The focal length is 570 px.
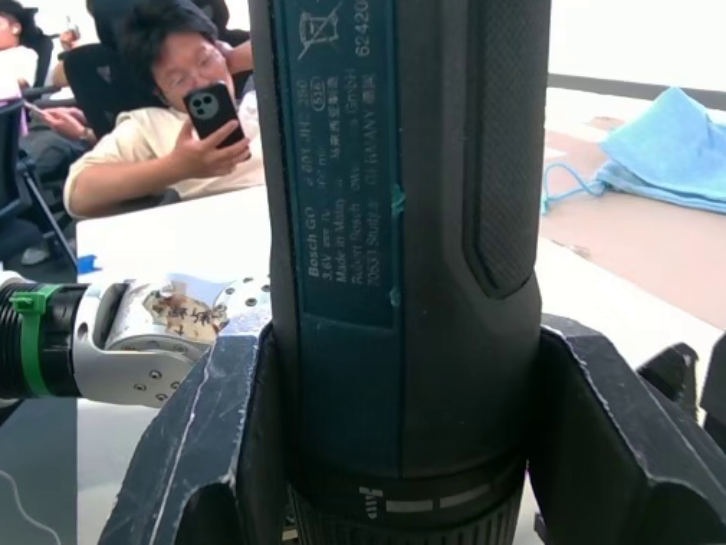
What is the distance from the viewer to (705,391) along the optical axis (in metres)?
0.177

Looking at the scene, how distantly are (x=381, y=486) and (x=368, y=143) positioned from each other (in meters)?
0.044

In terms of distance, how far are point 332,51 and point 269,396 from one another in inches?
1.68

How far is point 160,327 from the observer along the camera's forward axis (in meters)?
0.251

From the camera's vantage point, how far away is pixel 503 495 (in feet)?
0.264

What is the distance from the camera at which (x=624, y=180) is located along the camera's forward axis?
576 mm

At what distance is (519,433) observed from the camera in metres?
0.079

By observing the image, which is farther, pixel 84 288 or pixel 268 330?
pixel 84 288

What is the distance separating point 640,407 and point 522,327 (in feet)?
0.052

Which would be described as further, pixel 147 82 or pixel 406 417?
pixel 147 82

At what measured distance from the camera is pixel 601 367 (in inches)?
2.79

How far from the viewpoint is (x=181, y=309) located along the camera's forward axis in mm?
257

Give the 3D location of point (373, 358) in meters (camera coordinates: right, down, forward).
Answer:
(0.001, 0.010, 0.068)

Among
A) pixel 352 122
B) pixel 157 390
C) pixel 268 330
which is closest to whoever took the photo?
pixel 352 122

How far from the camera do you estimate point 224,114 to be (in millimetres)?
903

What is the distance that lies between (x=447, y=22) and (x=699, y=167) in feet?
2.018

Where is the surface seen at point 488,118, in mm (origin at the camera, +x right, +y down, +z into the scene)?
(13, -16, 60)

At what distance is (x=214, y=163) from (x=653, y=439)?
933 millimetres

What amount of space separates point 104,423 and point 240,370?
0.295 metres

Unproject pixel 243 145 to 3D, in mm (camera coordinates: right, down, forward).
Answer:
(-198, -212, 940)

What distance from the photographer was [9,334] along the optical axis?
10.31 inches

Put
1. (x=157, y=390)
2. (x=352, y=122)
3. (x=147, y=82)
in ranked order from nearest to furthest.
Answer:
(x=352, y=122) < (x=157, y=390) < (x=147, y=82)
